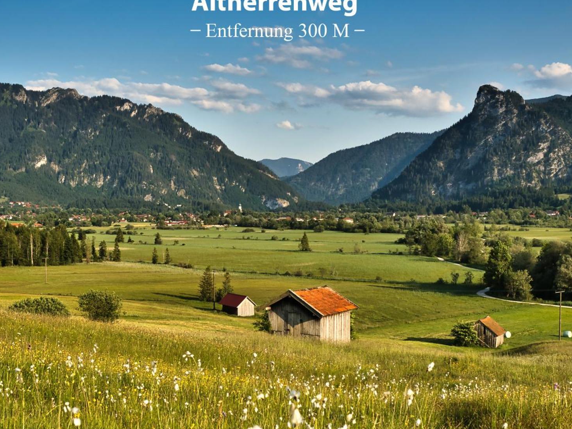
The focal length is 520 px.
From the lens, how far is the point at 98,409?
526cm

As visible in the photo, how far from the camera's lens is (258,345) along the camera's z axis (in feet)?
61.3

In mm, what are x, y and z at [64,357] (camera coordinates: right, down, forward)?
(-4118, 2667, 9523)

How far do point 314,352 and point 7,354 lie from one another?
11738mm

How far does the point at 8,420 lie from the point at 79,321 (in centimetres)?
1473

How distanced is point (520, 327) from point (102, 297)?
2325 inches

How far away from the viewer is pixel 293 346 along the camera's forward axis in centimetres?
2079

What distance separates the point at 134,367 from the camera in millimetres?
8606

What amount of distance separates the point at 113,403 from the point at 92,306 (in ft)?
169

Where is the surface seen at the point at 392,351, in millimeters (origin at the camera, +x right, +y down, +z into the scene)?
(4669, 6057, 22768)

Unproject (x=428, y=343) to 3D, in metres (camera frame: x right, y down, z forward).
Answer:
(17.01, 15.43, 61.98)

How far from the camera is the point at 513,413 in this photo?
21.6 feet

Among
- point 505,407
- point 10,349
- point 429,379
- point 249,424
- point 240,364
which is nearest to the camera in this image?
point 249,424

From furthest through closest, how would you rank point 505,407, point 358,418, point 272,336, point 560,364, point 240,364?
point 272,336
point 560,364
point 240,364
point 505,407
point 358,418

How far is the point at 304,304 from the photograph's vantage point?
5311 centimetres

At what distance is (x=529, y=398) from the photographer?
7.48m

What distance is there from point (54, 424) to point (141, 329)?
16782mm

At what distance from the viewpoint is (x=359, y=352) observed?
21.5 metres

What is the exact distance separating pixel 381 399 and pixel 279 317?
49.5 metres

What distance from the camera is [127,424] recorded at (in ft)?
15.6

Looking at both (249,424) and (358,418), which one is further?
(358,418)

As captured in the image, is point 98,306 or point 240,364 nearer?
point 240,364
